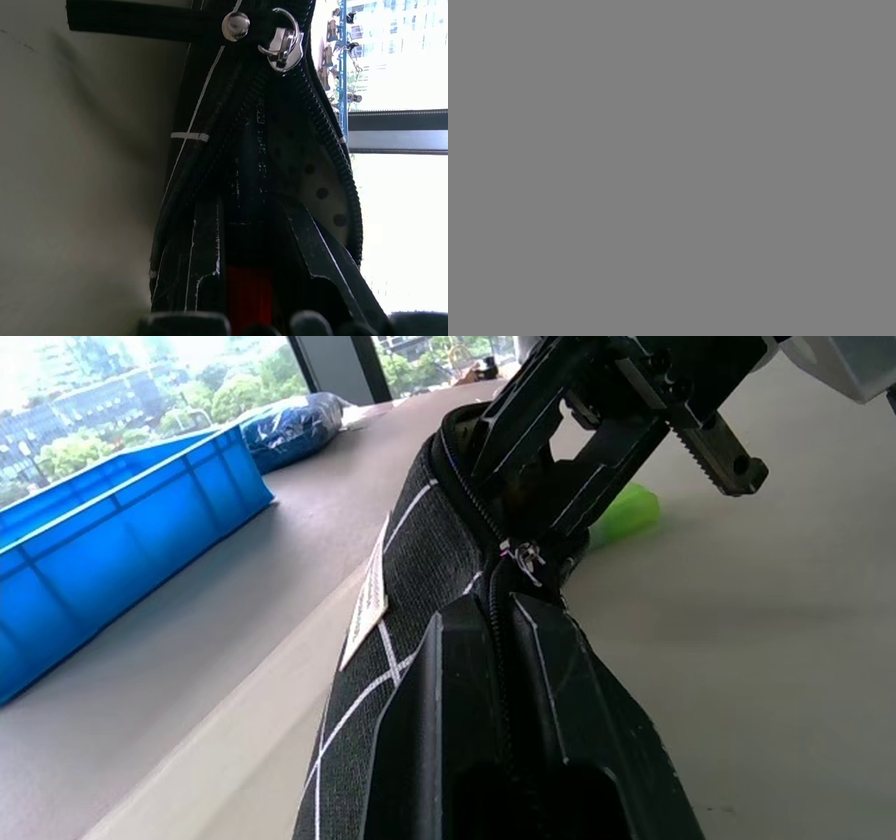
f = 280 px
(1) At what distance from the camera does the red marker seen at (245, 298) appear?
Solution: 3.2 inches.
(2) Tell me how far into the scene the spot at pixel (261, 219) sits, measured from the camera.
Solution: 3.4 inches.
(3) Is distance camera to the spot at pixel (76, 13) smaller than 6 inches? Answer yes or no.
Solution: Yes.
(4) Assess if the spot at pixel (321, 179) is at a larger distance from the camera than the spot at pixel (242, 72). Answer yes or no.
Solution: Yes.
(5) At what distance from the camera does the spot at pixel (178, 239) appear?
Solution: 2.7 inches.
